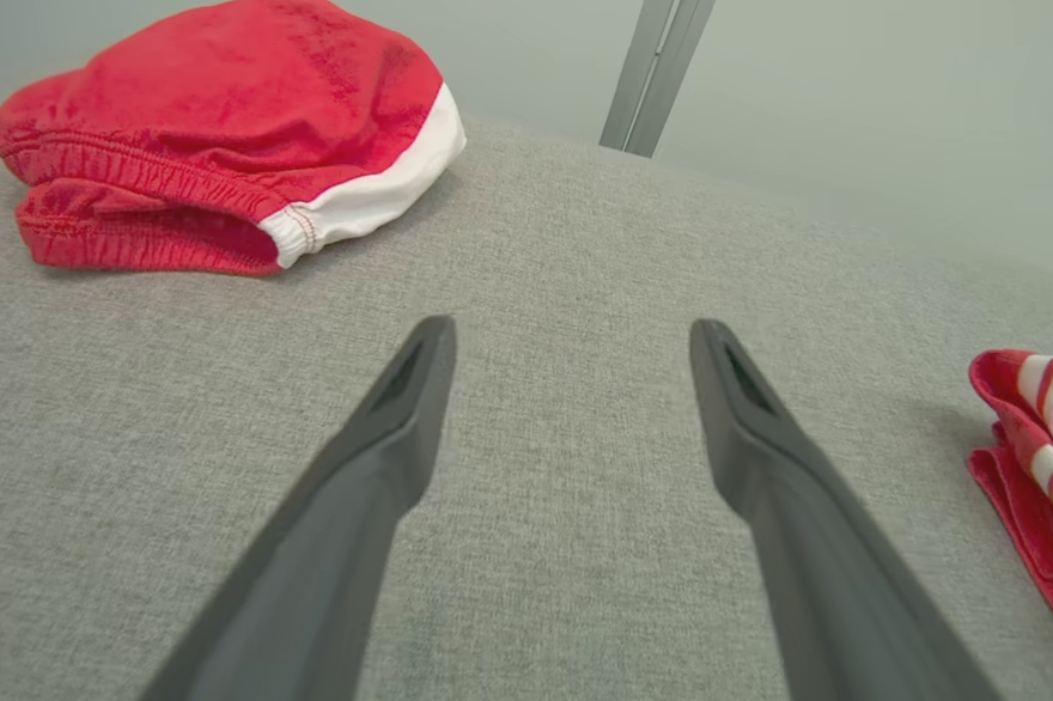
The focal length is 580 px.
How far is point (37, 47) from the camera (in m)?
0.693
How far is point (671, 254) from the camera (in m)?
0.316
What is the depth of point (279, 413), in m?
0.185
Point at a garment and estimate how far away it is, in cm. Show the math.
Location: (248, 134)
Endpoints: (19, 229), (429, 58)
Span in pixels = sqrt((429 - 19)^2 + (229 - 58)^2) = 444 px
Physical span: about 18.3 cm
Distance = focal length * physical span / span in pixels = 580 * 18.3 / 444 = 23.9 cm
